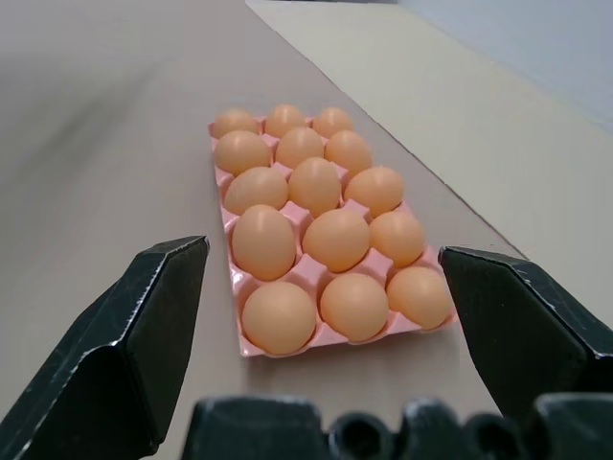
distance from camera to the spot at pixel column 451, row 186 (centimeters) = 36.5
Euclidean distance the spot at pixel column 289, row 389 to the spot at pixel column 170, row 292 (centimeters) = 15.0
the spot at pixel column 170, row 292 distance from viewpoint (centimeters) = 7.3
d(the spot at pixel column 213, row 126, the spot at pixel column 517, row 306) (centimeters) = 31.1
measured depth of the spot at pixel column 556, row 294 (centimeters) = 6.7
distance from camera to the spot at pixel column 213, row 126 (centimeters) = 33.8
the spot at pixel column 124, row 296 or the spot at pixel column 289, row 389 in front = spot at pixel column 124, row 296
